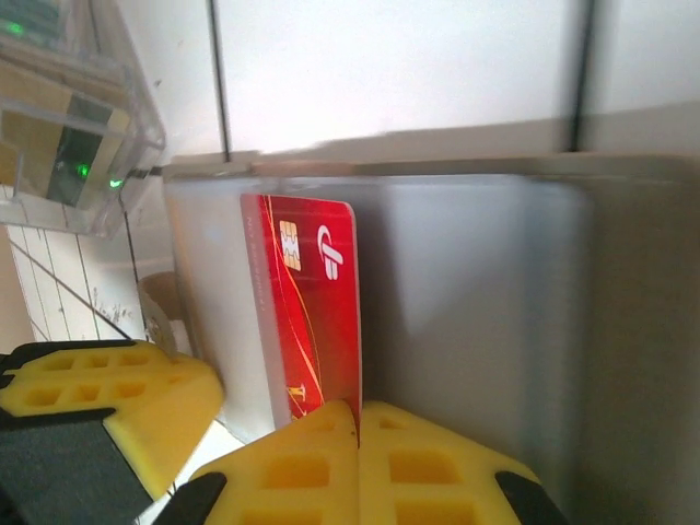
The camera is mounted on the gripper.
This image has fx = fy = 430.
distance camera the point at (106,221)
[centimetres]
approx. 21.8 cm

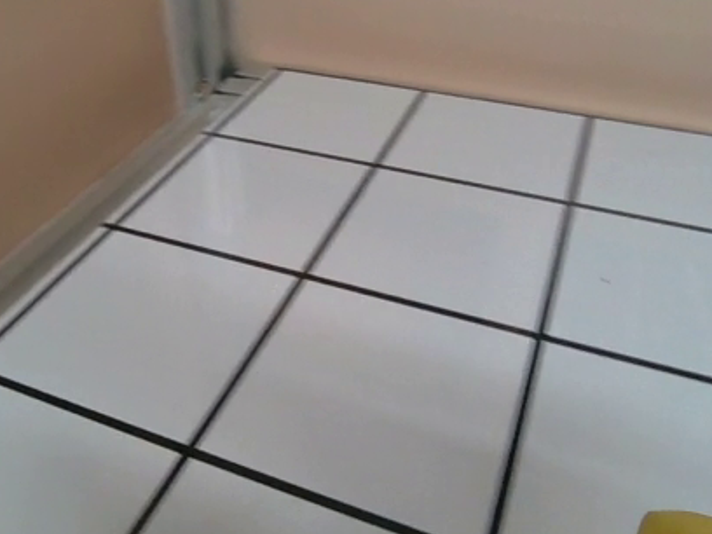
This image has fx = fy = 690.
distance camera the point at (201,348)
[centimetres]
approx. 26.1 cm

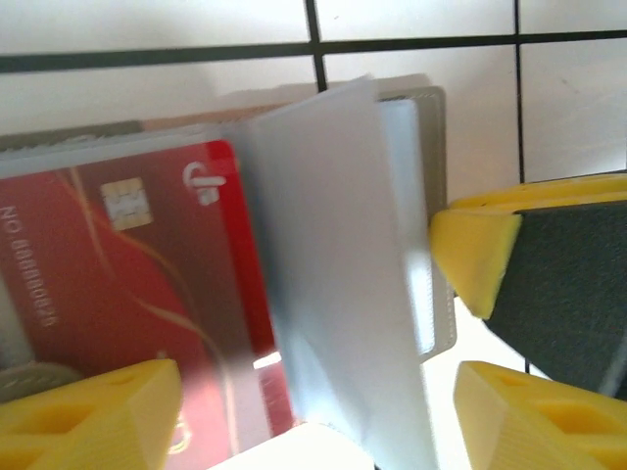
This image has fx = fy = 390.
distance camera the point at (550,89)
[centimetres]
approx. 18.0 cm

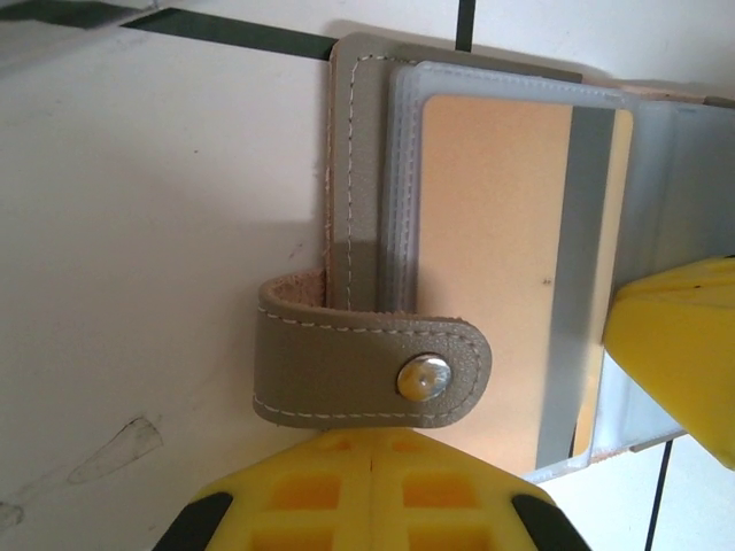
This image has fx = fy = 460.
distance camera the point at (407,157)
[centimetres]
approx. 8.2 cm

